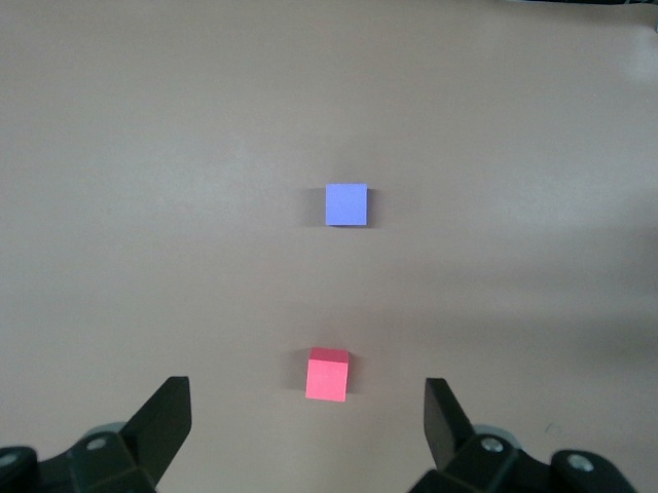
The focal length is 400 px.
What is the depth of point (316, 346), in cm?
66.5
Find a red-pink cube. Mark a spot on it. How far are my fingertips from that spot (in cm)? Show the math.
Where the fingertips would meet: pixel (307, 401), depth ≈ 16.4 cm
Red-pink cube: pixel (327, 364), depth ≈ 60.8 cm
Forward = object depth - fingertip depth = 60.8 - 16.4 = 44.4 cm
Right of the fingertips ≈ 0.3 cm
Down from the fingertips ≈ 11.1 cm
Straight-line distance = sqrt(forward^2 + right^2 + down^2) = sqrt(44.4^2 + 0.3^2 + 11.1^2) = 45.8 cm
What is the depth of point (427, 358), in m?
0.661
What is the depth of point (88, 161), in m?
0.650
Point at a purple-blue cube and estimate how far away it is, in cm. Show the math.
Pixel: (345, 197)
Edge pixels: (346, 184), (346, 225)
Size in pixels = 225 - 184 = 41 px
Physical size ≈ 6.0 cm
Depth = focal length * physical size / size in pixels = 400 * 6.0 / 41 = 58.5 cm
